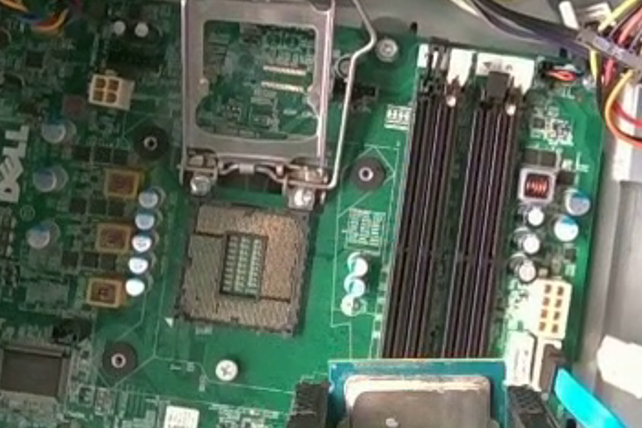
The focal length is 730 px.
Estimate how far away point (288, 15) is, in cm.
22.6
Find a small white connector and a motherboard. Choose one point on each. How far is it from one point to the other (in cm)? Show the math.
Small white connector: at (630, 366), depth ≈ 24.5 cm
Motherboard: at (125, 293), depth ≈ 24.4 cm
Gap across the image ≈ 17.3 cm
Depth gap = 24.5 − 24.4 = 0.1 cm
Total distance = √(gap across the image² + depth gap²) = √(17.3² + 0.1²) = 17.3 cm
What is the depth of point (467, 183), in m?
0.245
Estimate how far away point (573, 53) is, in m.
0.248
